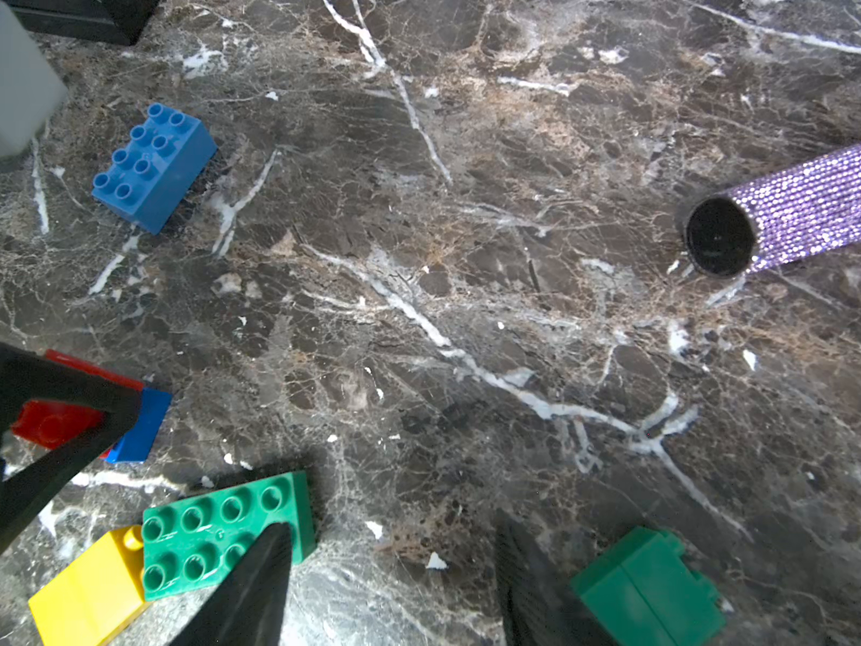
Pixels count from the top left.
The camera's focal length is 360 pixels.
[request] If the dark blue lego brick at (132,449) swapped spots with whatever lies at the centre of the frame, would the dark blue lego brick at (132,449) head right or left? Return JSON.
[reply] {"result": "right"}
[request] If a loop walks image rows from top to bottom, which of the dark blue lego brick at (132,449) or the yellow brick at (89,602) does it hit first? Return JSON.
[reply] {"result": "the dark blue lego brick"}
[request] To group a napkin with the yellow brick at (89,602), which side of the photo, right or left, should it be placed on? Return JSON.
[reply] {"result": "left"}
